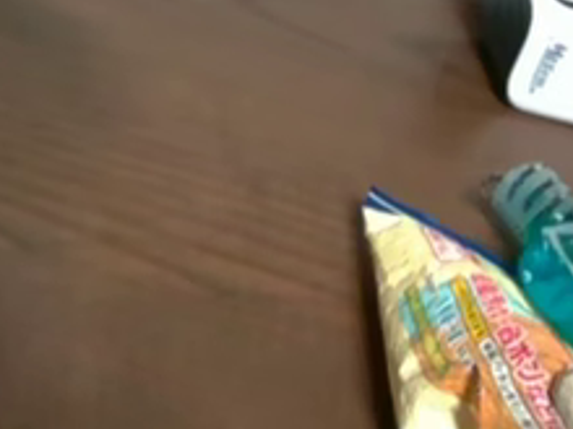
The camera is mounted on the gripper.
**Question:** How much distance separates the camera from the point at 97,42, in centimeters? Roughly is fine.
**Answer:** About 42 centimeters.

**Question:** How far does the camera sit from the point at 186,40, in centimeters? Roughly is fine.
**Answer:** About 45 centimeters.

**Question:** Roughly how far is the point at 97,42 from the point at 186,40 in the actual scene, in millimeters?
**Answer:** About 52 millimeters.

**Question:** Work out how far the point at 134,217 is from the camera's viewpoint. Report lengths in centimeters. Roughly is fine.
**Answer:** About 34 centimeters.

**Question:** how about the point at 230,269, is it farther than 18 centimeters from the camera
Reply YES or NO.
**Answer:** YES.

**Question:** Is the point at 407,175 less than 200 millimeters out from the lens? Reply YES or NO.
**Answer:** NO.

